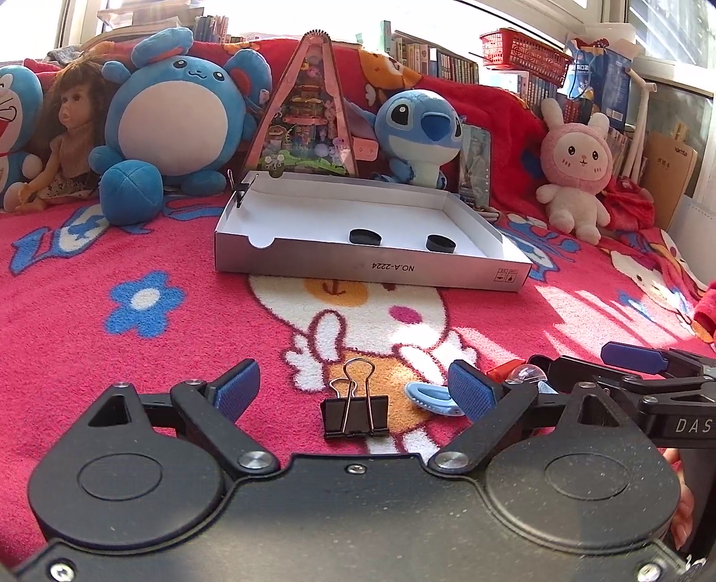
The depth of the spot at [416, 295] is 28.6 centimetres.
In this image, the depth of the spot at [205, 345] is roughly 19.2 centimetres.
The spot at [241, 265] is at a depth of 26.0 centimetres.
Looking through the camera, the spot at [125, 408] is about 7.3 centimetres away.
The z-distance from the camera to the spot at [298, 160] is 45.9 centimetres.
From where the picture was taken, the spot at [539, 502] is about 4.3 centimetres away.
